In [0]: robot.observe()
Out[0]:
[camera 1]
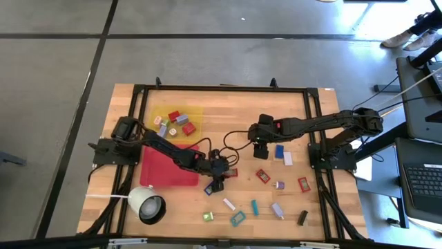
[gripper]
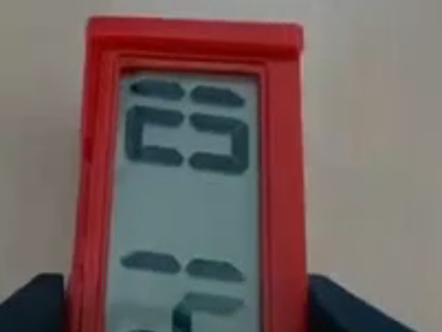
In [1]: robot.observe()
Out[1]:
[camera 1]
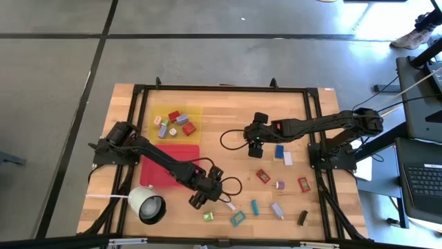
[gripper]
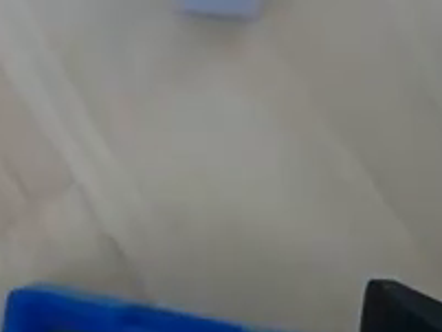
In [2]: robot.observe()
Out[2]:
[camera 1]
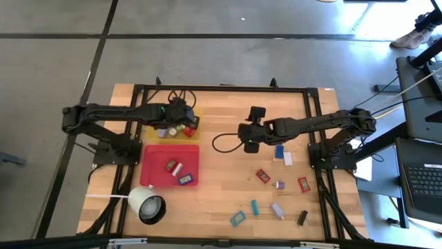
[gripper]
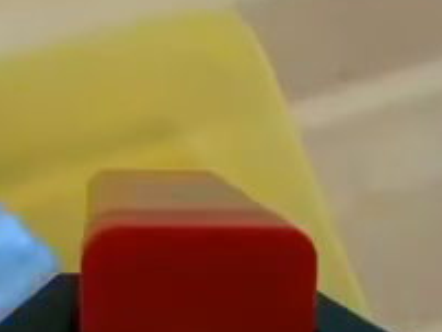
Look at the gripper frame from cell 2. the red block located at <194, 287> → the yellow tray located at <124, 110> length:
7.4 inches
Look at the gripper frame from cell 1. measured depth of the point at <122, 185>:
5.4 inches
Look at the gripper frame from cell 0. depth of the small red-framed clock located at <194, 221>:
4.0 inches
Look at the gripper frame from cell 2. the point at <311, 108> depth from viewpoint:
11.2 inches
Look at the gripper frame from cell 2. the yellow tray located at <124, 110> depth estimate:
10.4 inches
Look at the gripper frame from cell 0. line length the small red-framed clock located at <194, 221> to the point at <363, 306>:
1.0 inches
